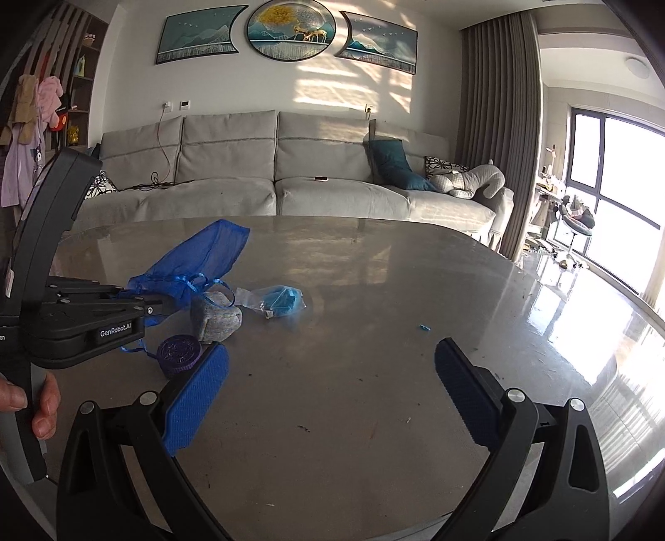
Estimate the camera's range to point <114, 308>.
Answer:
approx. 10.9 centimetres
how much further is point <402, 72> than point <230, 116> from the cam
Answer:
approx. 23.8 centimetres
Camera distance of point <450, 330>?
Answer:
approx. 28.8 centimetres
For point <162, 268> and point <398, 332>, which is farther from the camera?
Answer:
point <398, 332>
